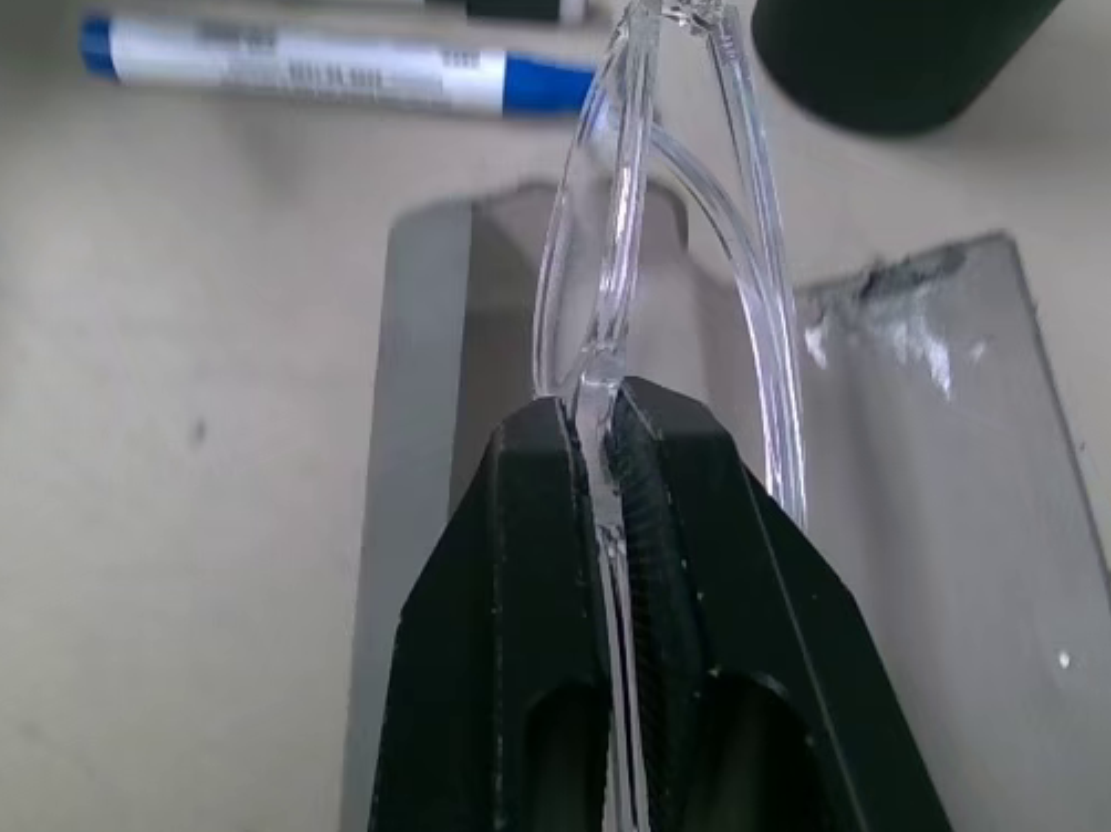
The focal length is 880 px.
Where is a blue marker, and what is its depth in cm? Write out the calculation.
Position in the image: (129, 49)
Opposite edges: (332, 98), (337, 39)
Span in the image = sqrt((337 - 332)^2 + (98 - 39)^2) = 59 px
Real span: about 1.3 cm
Distance = focal length * real span / span in the image = 880 * 1.3 / 59 = 19.4 cm
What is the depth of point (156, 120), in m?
0.202
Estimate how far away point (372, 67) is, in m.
0.200
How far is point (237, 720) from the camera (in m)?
0.148
